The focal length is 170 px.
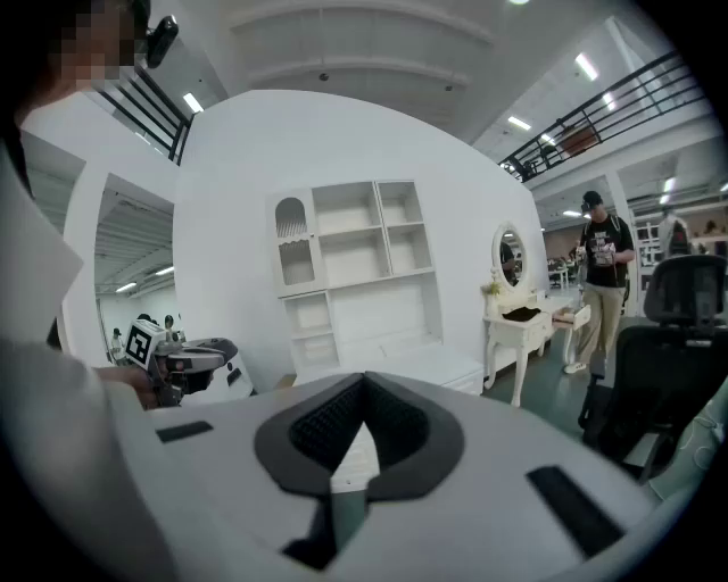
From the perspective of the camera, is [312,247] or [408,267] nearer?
[312,247]

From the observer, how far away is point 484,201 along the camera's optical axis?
138.2cm

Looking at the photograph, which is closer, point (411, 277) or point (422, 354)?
point (422, 354)

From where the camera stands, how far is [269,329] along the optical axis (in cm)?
116.8

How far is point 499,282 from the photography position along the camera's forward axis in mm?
1333

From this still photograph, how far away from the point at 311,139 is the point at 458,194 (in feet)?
4.555

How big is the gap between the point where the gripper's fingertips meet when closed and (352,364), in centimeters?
104.4

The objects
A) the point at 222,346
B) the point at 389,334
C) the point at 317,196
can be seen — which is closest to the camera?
the point at 222,346

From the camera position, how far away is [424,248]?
110.3cm

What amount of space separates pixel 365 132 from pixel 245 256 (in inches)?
57.16

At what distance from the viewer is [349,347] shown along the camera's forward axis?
1.234m

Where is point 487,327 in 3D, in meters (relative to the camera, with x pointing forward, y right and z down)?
(1.424, 1.199, 0.376)

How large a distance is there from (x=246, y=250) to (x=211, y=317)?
2.053 ft

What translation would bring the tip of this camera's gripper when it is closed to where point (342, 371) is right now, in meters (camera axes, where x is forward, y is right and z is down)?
(0.871, -0.115, 0.446)

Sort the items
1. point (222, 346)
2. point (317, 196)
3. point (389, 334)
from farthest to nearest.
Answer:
point (389, 334), point (317, 196), point (222, 346)

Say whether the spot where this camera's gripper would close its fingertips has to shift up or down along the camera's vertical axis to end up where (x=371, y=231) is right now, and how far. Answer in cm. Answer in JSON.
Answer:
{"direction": "up", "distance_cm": 42.5}

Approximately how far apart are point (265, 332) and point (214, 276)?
0.612 m

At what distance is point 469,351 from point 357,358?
3.516ft

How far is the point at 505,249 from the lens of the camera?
1.453 meters

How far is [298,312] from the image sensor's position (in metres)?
1.196

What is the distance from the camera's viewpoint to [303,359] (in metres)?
1.082

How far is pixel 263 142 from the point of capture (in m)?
1.082

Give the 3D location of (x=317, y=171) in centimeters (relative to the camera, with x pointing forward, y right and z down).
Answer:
(116.2, -35.2, -92.1)

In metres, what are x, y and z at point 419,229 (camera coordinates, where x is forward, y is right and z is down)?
(1.113, 0.385, -0.413)

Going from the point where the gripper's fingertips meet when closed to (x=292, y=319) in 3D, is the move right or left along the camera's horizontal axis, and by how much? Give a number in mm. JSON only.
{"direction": "left", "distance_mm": 446}

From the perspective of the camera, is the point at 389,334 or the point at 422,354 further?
the point at 389,334

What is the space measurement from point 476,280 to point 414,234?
2.426ft
